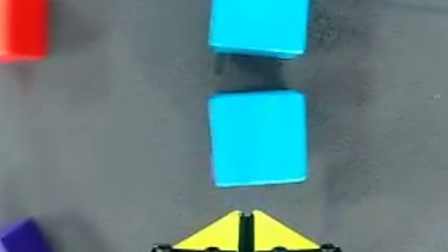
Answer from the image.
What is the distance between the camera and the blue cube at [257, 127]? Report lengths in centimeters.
10.9
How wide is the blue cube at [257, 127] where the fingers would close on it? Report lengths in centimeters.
3.0
